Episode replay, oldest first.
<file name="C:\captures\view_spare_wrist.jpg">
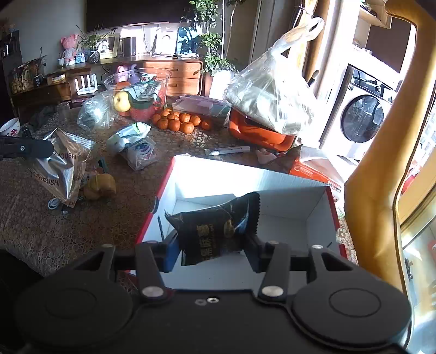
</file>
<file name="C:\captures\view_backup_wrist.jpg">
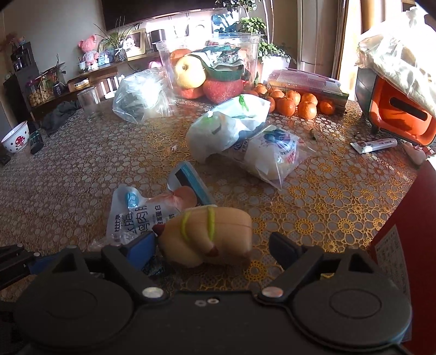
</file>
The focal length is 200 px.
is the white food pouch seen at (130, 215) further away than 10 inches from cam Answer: no
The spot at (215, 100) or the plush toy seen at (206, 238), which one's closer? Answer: the plush toy seen at (206, 238)
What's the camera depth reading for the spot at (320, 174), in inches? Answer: 9.2 inches
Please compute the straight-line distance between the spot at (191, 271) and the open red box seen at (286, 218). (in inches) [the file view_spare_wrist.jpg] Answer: 8.5 inches
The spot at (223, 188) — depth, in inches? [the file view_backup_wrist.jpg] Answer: 8.9 inches
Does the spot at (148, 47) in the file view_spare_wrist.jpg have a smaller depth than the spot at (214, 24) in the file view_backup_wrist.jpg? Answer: no
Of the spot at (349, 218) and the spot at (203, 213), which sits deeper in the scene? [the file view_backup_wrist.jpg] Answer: the spot at (349, 218)
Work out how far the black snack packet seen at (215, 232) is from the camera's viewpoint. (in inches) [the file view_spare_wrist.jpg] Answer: 5.1 inches
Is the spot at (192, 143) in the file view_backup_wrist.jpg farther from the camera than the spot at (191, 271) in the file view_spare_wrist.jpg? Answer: no
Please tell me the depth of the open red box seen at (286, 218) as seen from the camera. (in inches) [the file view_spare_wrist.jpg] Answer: 15.5 inches
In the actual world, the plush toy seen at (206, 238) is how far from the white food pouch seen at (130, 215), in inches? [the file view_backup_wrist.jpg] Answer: 4.1 inches
